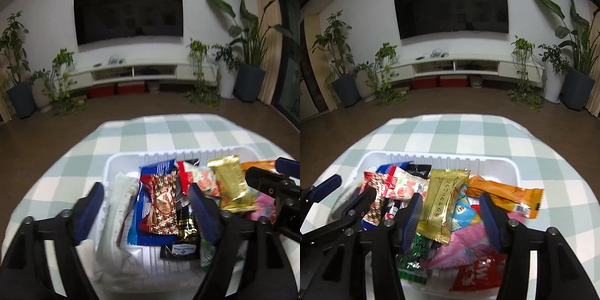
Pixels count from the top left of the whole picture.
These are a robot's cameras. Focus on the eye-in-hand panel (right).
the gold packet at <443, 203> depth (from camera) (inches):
5.4
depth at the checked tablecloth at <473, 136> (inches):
11.3
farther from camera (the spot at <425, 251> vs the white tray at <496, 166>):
white tray at <496, 166>
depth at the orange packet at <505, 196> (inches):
5.8
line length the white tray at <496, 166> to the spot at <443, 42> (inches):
71.7
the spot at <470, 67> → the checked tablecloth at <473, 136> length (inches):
60.1
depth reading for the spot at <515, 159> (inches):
9.3
